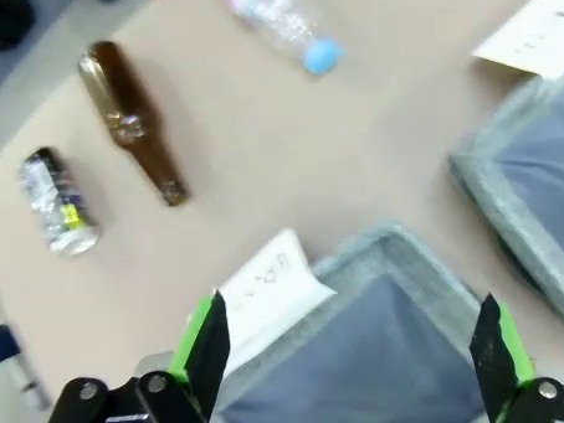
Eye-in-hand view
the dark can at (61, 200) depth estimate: 42.4 centimetres
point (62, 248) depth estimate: 41.7 centimetres
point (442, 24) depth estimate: 39.6 centimetres
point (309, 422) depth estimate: 39.3 centimetres
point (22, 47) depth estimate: 169.2 centimetres
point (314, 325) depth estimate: 39.6 centimetres
